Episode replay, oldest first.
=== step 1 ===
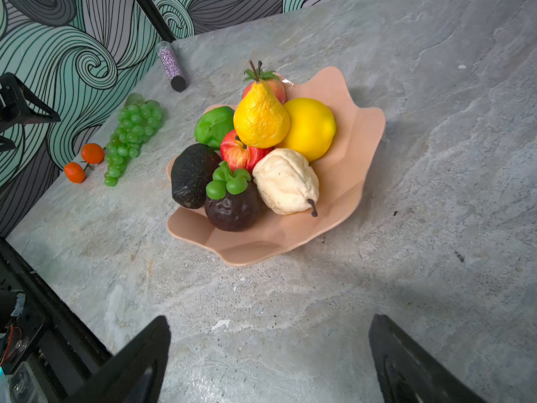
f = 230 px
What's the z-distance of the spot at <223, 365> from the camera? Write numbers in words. twenty-two centimetres
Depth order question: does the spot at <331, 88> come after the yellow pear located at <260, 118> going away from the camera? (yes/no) yes
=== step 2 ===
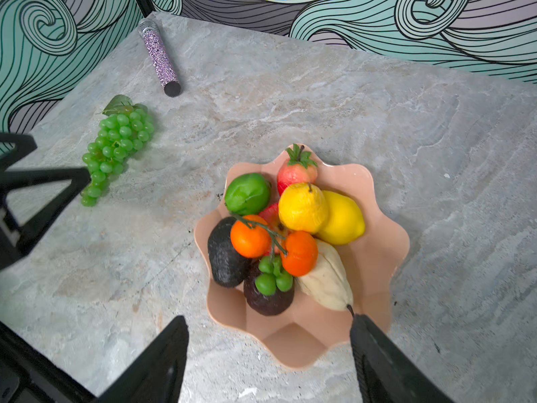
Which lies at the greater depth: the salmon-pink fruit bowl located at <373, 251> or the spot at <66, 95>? the spot at <66, 95>
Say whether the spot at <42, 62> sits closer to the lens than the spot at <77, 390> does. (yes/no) no
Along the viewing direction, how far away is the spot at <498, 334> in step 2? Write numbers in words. twenty-seven centimetres
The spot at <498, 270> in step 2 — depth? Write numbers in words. thirty centimetres
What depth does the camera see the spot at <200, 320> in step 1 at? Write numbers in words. twenty-five centimetres
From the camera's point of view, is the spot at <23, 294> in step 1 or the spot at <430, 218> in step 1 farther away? the spot at <23, 294> in step 1
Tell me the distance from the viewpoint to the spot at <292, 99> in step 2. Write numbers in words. forty-six centimetres
